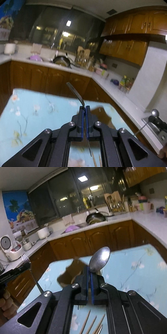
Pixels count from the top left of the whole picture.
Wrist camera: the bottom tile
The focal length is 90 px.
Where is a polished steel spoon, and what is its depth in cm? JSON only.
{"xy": [100, 259], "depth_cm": 10.4}
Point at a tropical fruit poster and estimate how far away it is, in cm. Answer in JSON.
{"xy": [17, 210], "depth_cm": 142.9}
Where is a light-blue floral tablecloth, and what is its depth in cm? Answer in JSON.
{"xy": [137, 268], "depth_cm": 35.1}
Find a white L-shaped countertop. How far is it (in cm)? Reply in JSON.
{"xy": [159, 229], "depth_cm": 48.7}
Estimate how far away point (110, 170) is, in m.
1.278
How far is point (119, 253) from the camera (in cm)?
49.9
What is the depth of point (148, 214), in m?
0.894
